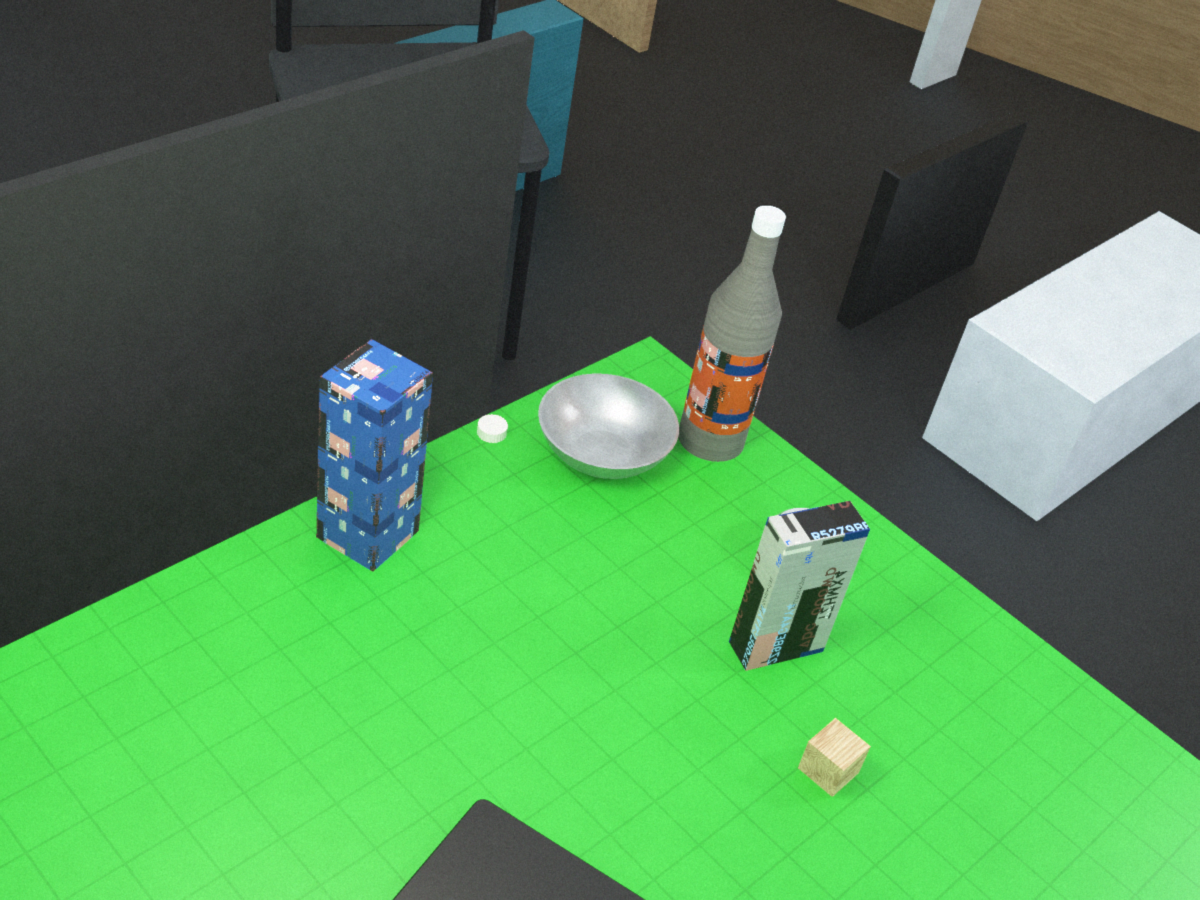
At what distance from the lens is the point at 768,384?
2.952 metres

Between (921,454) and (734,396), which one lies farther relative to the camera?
(921,454)

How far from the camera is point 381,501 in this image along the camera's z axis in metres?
1.385

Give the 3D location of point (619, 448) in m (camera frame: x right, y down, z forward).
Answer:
(0.021, -0.002, 1.622)

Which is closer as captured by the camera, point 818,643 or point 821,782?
point 821,782

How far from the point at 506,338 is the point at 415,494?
143.8 cm

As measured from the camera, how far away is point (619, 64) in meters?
3.832

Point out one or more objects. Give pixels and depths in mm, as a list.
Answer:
- box [797,584]: 1351 mm
- bottle [734,349]: 1529 mm

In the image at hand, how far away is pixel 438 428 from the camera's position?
2.079m

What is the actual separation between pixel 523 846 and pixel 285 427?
783 mm

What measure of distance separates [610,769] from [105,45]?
2808 mm

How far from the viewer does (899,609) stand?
1.510 m

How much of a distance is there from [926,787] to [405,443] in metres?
0.572

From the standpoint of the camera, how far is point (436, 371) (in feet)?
6.551

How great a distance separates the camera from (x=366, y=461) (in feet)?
4.443

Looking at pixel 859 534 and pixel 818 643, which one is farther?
pixel 818 643

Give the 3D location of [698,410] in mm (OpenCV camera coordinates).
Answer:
(106, -43, 1599)

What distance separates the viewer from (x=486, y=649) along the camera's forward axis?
4.575ft
